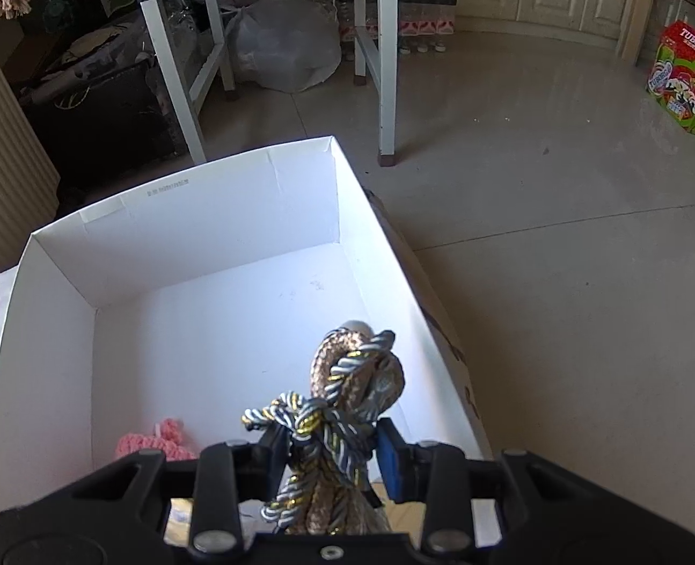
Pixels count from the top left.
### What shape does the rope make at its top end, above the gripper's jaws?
It curves around into a rounded loop.

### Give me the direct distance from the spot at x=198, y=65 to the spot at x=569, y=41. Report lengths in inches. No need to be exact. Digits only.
56

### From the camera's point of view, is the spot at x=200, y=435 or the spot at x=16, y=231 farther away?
spot at x=16, y=231

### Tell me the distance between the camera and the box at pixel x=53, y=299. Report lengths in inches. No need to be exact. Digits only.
10

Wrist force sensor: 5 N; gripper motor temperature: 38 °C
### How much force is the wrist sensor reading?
5 N

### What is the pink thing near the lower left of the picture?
It's a small pink item that looks knitted or crocheted.

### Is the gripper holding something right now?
Yes, it is.

